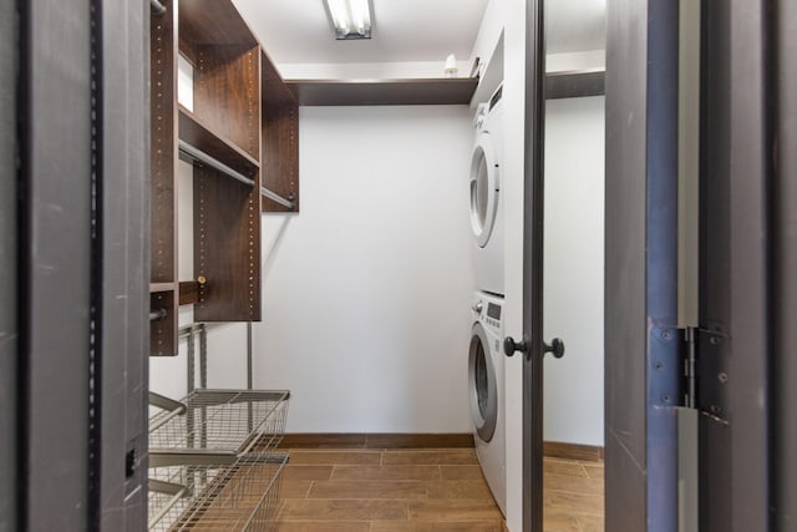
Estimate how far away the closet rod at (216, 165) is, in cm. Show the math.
Edges: (178, 145), (253, 186)
True size ≈ 33.1 cm
Apparent size = √((253 − 178)² + (186 − 145)²) = 85 px
Focal length ≈ 370 px
Depth = focal length × true size / apparent size = 370 × 33.1 / 85 = 144.1 cm
